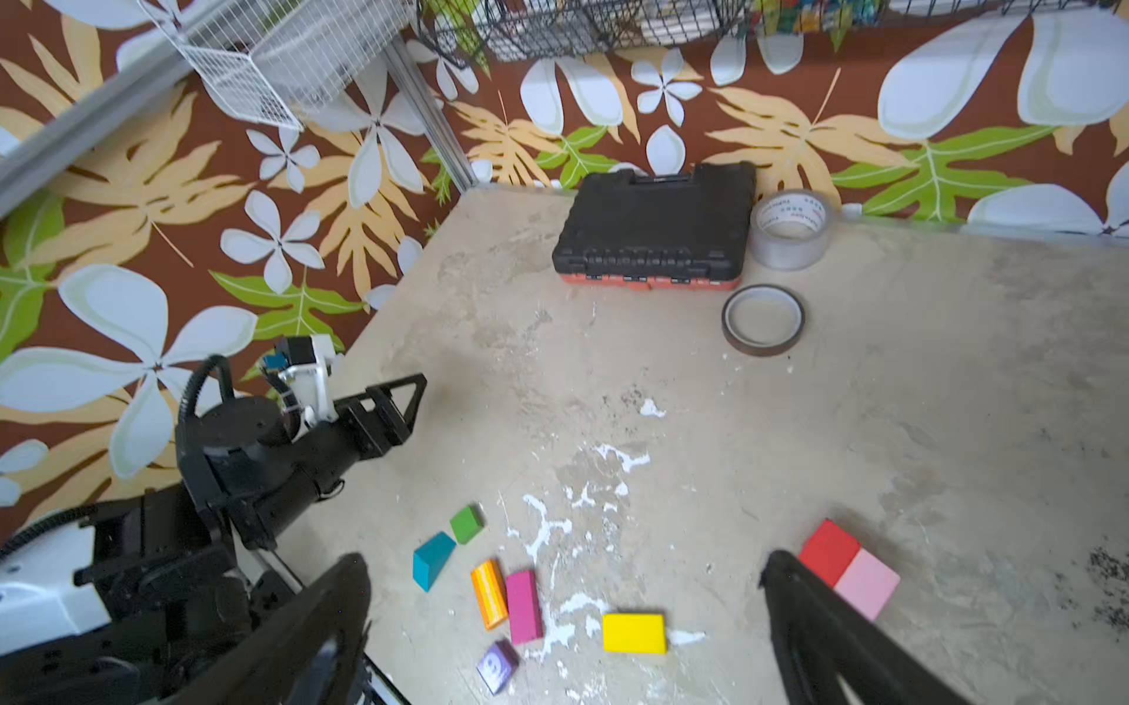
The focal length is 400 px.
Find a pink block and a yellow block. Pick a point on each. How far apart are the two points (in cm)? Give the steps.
Pink block: pixel (868, 581), depth ≈ 31.4 cm
Yellow block: pixel (633, 633), depth ≈ 37.3 cm
Offset across the image ≈ 19.2 cm
Depth offset = 37.3 − 31.4 = 5.9 cm
Distance = √(offset across the image² + depth offset²) = √(19.2² + 5.9²) = 20.1 cm
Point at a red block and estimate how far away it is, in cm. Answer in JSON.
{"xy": [829, 551], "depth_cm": 33.4}
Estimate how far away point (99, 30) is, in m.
0.445
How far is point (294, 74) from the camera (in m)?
0.479
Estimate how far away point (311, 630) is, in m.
0.075
